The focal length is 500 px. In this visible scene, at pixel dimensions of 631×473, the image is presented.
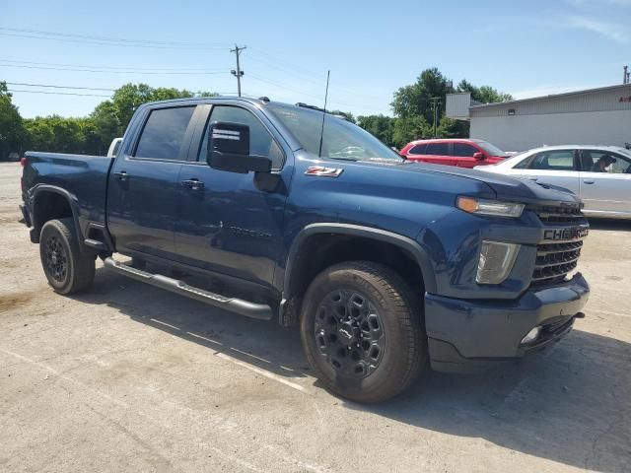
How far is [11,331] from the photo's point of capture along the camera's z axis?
4500 millimetres

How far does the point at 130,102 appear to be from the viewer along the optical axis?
248 feet

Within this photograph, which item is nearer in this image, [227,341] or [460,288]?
[460,288]

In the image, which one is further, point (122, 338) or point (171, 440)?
point (122, 338)

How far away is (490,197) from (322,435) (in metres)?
1.66

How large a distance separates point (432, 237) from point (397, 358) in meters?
0.75

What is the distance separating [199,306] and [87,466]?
8.73ft

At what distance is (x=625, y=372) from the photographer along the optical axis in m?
3.76

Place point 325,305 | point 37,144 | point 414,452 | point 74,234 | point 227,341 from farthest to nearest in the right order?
point 37,144 > point 74,234 > point 227,341 > point 325,305 > point 414,452

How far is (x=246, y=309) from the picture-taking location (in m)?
3.67

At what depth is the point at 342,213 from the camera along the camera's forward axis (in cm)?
318

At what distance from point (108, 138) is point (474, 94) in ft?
176

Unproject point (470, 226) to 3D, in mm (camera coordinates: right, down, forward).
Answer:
(859, -57, 2793)

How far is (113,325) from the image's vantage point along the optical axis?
4.67 metres

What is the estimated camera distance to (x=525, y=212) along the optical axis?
9.65ft

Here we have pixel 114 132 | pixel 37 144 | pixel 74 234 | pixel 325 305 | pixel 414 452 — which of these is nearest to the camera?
pixel 414 452

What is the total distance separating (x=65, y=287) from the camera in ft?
17.8

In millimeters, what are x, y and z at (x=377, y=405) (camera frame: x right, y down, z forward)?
(396, 1086, 3242)

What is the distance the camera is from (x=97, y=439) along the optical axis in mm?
2842

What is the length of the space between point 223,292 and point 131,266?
138cm

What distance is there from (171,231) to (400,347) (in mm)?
2242

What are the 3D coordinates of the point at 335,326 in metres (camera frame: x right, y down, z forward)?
(0.13, 0.59, 3.32)

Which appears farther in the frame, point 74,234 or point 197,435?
point 74,234
